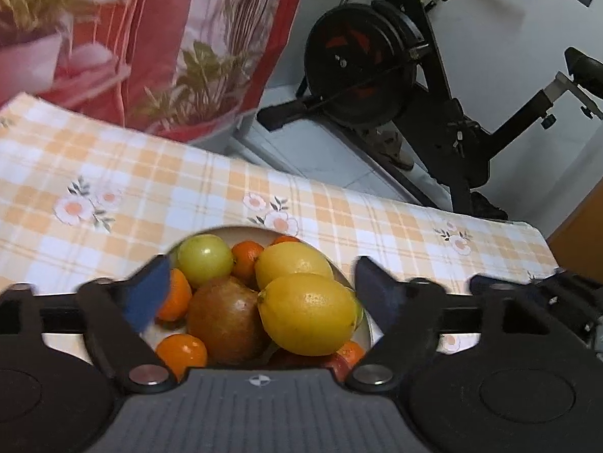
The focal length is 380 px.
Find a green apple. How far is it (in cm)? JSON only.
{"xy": [206, 260], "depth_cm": 28.7}
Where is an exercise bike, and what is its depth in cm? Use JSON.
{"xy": [422, 82], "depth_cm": 125.7}
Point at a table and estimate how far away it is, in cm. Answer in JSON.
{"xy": [15, 194], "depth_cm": 31.8}
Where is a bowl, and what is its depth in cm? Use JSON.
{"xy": [363, 332], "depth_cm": 30.6}
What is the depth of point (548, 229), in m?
1.177
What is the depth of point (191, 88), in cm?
80.6
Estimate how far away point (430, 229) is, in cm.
48.1
